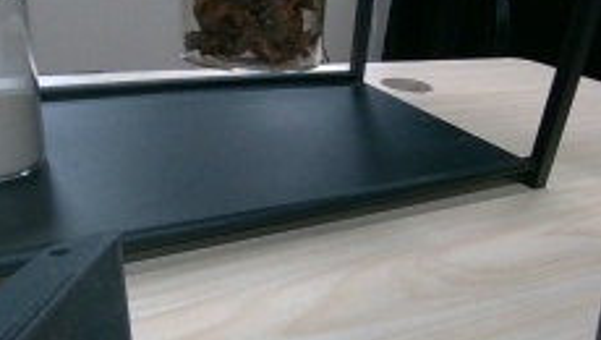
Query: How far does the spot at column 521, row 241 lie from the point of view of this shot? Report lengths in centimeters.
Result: roughly 27.4 centimeters
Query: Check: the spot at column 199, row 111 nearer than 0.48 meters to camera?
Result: yes
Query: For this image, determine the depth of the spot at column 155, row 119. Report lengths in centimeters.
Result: roughly 36.3 centimeters
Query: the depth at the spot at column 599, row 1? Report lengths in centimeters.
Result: roughly 29.2 centimeters
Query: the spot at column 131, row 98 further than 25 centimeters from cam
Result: yes
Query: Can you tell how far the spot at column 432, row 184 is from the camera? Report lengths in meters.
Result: roughly 0.300 meters
